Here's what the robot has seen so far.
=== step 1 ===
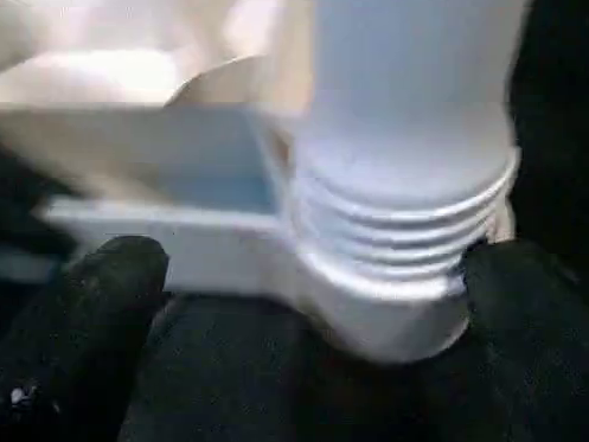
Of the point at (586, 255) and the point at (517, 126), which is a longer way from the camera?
The point at (517, 126)
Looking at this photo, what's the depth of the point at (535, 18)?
24.8 cm
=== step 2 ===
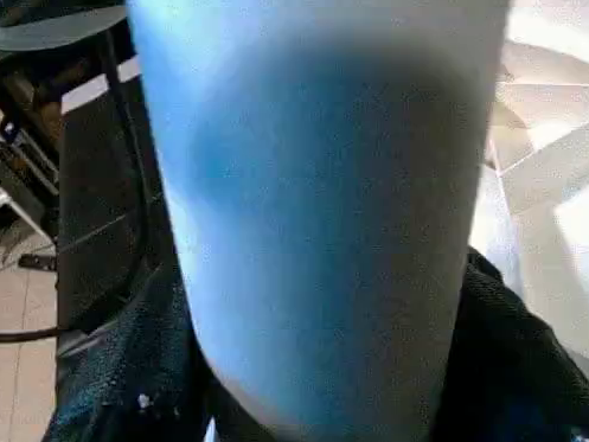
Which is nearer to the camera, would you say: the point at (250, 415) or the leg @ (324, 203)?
The leg @ (324, 203)
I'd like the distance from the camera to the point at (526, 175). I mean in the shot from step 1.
16.3 cm
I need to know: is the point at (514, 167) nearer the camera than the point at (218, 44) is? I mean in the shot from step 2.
No
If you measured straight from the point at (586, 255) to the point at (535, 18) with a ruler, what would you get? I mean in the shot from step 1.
16.6 cm
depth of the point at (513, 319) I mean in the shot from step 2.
7.5 cm
